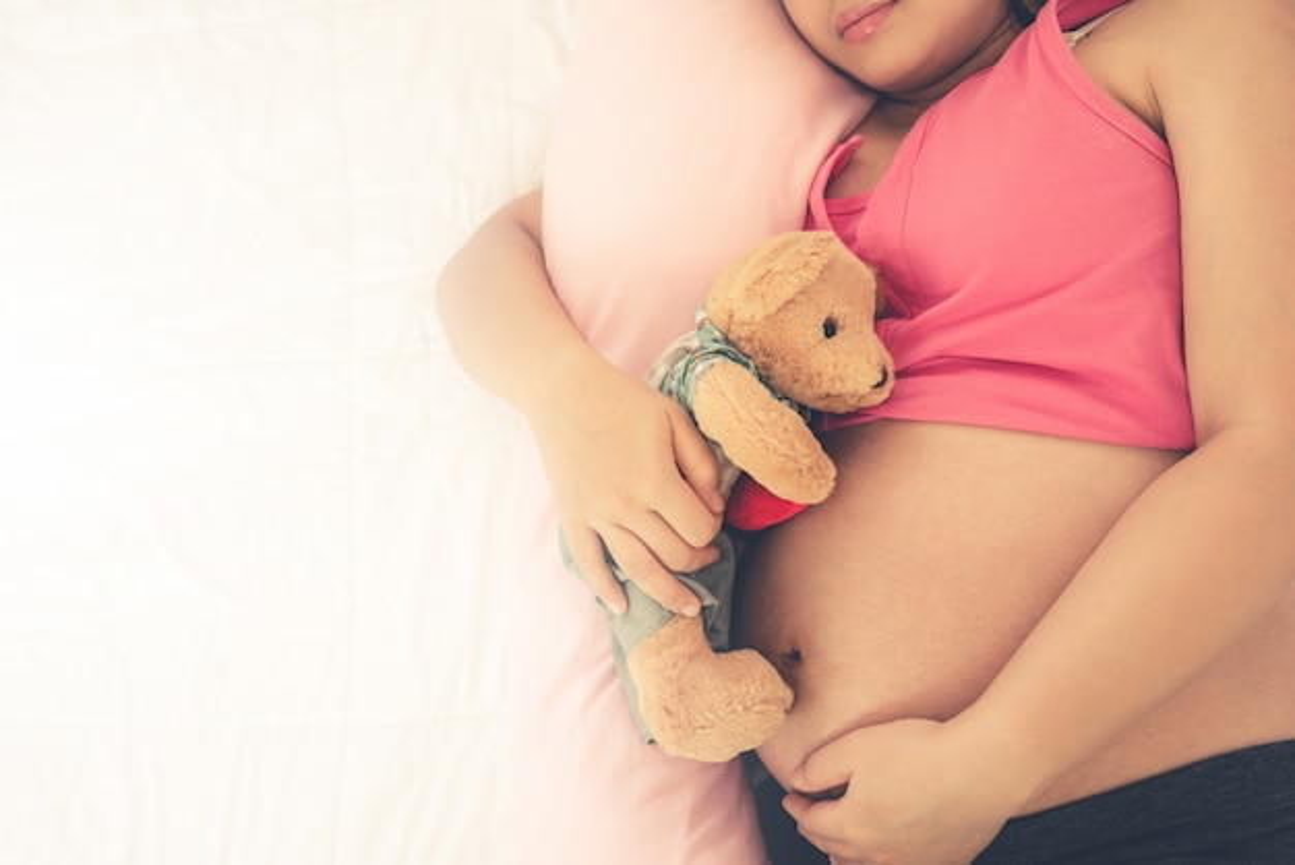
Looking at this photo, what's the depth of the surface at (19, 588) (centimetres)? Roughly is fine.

115 cm

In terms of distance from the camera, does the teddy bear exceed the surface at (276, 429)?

no

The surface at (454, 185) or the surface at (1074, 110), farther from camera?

the surface at (454, 185)

